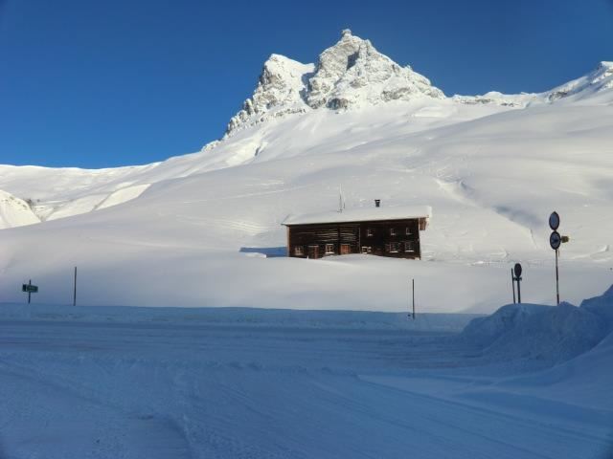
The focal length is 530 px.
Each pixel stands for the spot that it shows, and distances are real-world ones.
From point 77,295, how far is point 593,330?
24.1 m

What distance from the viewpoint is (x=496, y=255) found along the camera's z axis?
4119 cm

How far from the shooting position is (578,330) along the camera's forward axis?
8883 mm

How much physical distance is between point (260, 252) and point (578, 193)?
3886 cm

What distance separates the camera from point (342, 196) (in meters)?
66.3

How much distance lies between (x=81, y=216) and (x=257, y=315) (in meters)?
57.9

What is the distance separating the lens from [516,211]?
178 ft

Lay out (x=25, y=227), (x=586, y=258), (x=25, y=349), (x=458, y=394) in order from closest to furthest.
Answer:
(x=458, y=394)
(x=25, y=349)
(x=586, y=258)
(x=25, y=227)

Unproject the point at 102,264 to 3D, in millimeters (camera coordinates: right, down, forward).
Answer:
(-13198, 2256, 33969)

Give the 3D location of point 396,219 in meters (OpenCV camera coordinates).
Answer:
(7.02, -0.79, 41.28)

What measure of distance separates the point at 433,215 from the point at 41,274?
3728cm

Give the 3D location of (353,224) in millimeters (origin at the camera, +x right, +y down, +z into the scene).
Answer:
(3795, -422, 42125)

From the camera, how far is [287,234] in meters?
42.1

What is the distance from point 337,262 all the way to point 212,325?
65.2 feet

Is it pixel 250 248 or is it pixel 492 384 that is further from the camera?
pixel 250 248

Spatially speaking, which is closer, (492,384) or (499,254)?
(492,384)

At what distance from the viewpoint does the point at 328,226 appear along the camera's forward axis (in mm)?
42250

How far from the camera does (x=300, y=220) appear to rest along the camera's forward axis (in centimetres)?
4256

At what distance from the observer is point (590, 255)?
39938mm

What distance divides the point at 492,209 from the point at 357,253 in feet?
73.5

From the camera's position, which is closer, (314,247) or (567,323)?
(567,323)

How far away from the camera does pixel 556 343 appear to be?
9.01 meters

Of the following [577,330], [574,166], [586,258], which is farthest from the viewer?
[574,166]
